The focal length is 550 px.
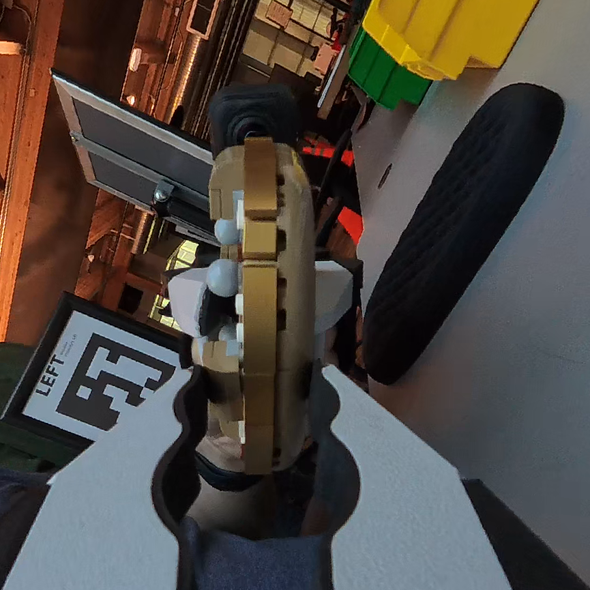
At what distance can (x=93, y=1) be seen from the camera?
496.1 centimetres

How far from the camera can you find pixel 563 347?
0.670ft

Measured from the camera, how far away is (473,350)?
0.273 metres

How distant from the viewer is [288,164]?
15.0cm

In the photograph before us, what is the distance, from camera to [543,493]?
17.3cm

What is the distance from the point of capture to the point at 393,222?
0.596m

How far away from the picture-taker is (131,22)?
5012mm

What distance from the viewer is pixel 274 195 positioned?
0.139 m

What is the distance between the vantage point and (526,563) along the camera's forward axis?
0.242 feet
